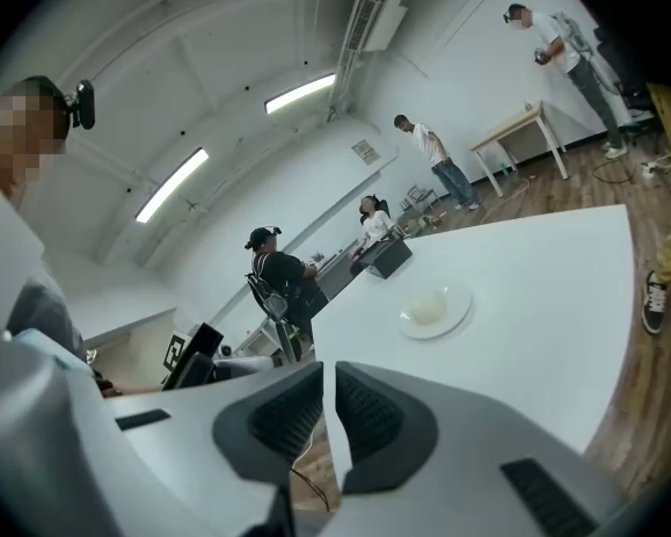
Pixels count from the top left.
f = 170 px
> Which is closer: the point at (284, 118), the point at (409, 195)?
point at (284, 118)
> Who's farther from the camera here, the point at (365, 209) or the plate at pixel (437, 310)?
point at (365, 209)
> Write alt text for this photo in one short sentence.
A tilted wide-angle view past a gripper's open jaws shows a white table and several people in a bright room with a wood-look floor.
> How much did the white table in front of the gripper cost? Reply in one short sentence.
The photo doesn't show what the table cost, so I can't tell.
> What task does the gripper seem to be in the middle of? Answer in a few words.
Possibly reaching toward a plate
> The point at (268, 220) or the point at (428, 189): which one is nearer the camera?
point at (268, 220)
